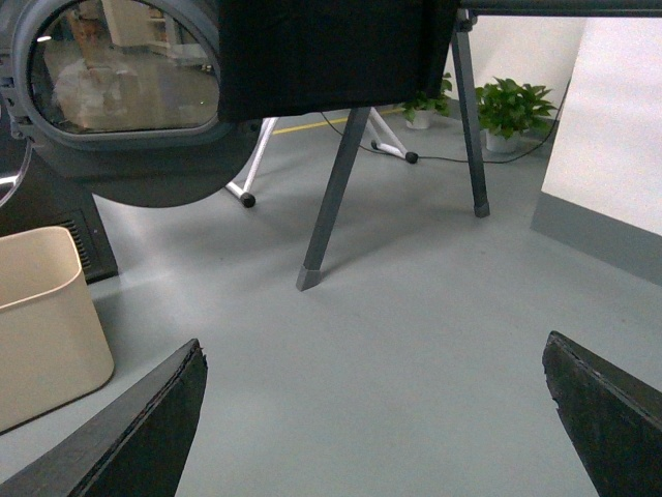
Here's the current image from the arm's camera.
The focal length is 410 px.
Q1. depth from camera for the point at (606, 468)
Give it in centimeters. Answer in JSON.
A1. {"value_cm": 8.1}

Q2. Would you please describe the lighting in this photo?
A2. The scene is evenly and fairly brightly lit, with only soft shadows on the floor.

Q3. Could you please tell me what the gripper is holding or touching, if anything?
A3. The gripper isn't holding or touching anything; its fingers are open with empty space between them.

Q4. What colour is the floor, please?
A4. The floor is grey.

